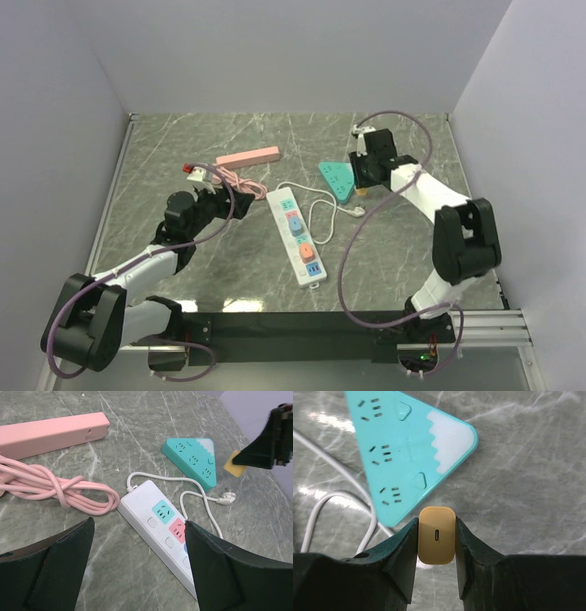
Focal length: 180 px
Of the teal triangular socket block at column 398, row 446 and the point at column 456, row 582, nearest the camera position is the teal triangular socket block at column 398, row 446.
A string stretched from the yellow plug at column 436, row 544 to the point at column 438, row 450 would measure 0.086 metres.
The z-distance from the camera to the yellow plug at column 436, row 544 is 0.132 metres.
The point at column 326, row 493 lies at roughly 0.216 metres from the camera.
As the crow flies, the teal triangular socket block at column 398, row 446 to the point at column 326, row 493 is 0.116 metres.
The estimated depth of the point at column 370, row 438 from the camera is 0.174 metres.
